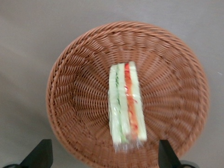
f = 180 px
**distance camera the basket at (x=82, y=86)**
It's 14.6 inches away.

**distance camera the sandwich at (x=126, y=108)**
It's 11.0 inches away.

**distance camera the spot at pixel (x=102, y=1)**
It's 13.3 inches away.

**distance camera the spot at pixel (x=191, y=149)**
It's 15.4 inches away.

**distance camera the spot at pixel (x=7, y=42)**
It's 14.8 inches away.

**distance camera the spot at pixel (x=34, y=50)**
It's 14.7 inches away.

